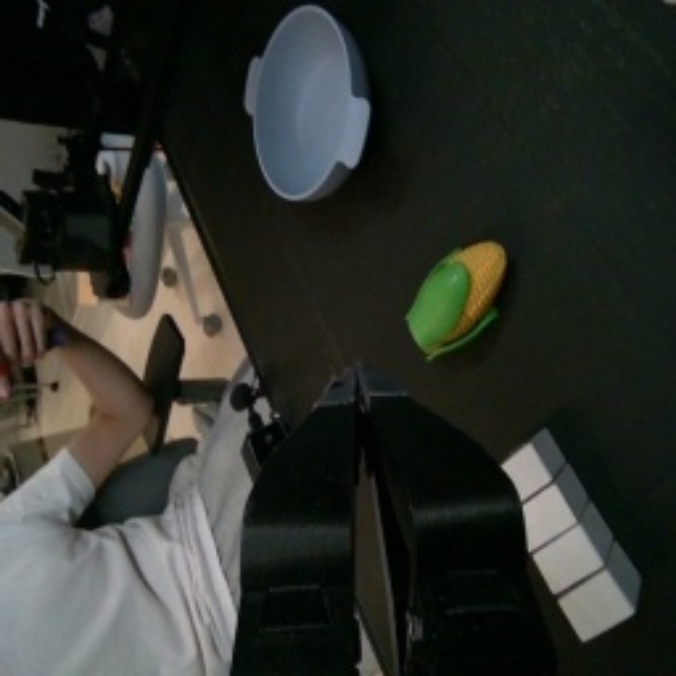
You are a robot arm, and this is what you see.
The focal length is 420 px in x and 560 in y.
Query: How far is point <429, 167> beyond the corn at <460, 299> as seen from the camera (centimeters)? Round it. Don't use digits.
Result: Five centimetres
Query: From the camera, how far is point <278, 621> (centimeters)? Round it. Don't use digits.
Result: Seven centimetres
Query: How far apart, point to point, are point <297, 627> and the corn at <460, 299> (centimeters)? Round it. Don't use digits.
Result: Twenty-five centimetres
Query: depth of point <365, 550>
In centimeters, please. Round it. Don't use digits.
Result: Forty-one centimetres
